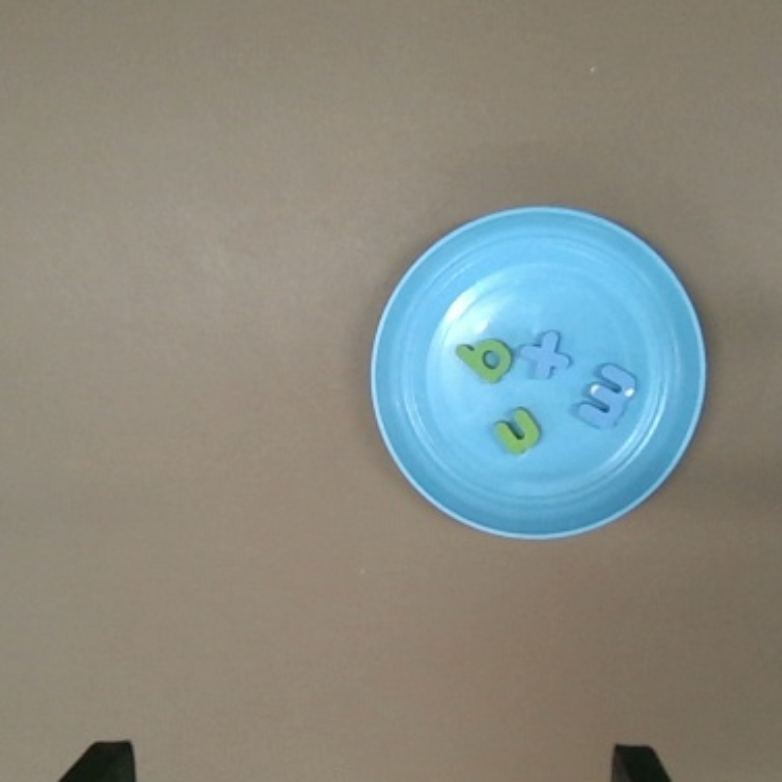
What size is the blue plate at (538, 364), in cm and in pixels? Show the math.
Actual span ≈ 19.8 cm
Edge pixels: (372, 373), (704, 373)
Span in pixels = 704 − 372 = 332 px
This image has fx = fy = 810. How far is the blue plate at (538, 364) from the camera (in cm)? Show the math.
Depth = focal length × actual span ÷ span in pixels = 810 × 19.8 ÷ 332 = 48.3 cm
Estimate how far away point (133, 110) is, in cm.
49.4
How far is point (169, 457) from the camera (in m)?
0.544
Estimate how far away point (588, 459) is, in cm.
50.9
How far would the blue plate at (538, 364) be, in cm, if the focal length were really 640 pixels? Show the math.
Depth = focal length × actual span ÷ span in pixels = 640 × 19.8 ÷ 332 = 38.2 cm
